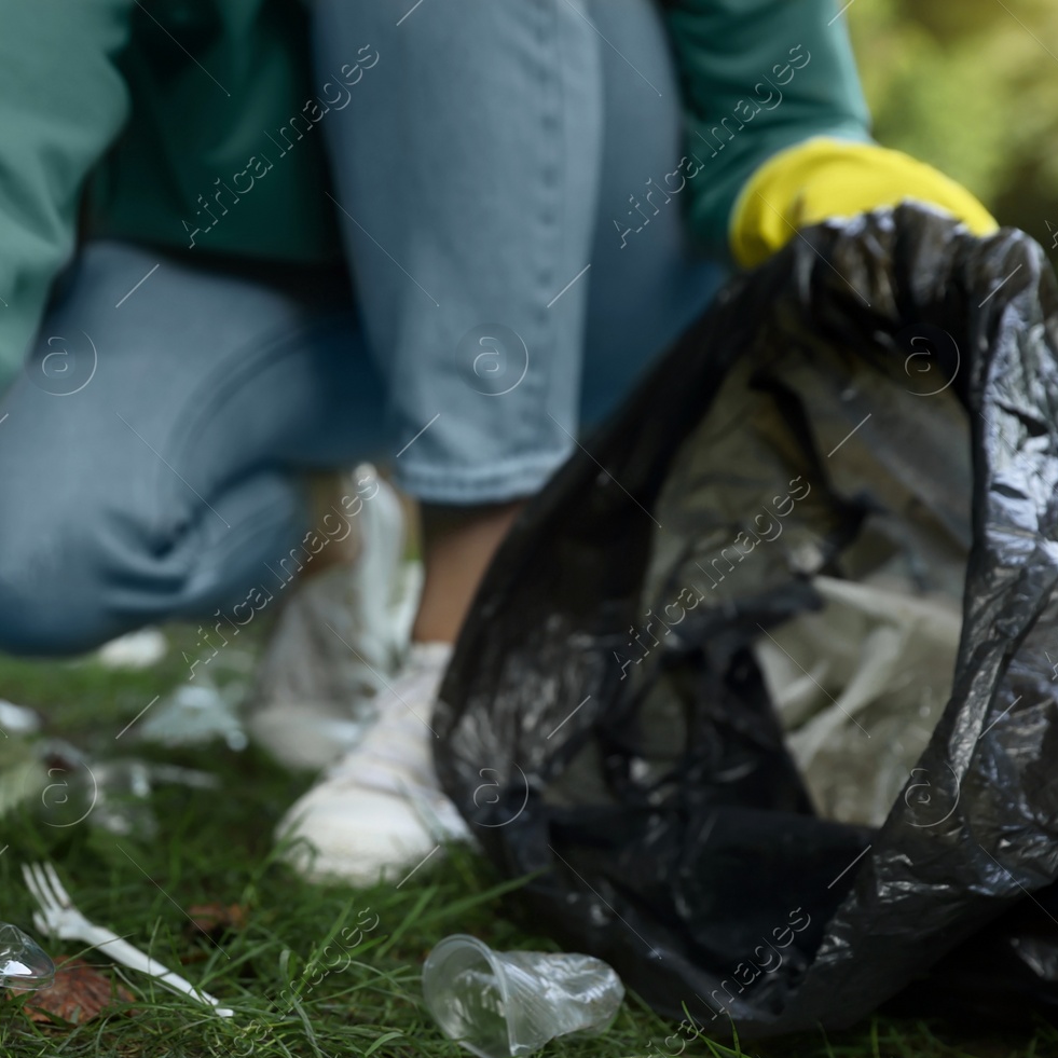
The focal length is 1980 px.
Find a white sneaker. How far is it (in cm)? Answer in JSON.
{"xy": [339, 637], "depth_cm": 120.1}
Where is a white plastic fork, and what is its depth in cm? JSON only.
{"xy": [99, 935], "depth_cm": 76.3}
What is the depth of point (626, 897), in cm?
79.4
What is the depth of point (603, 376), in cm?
111.0
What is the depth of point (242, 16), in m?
0.961
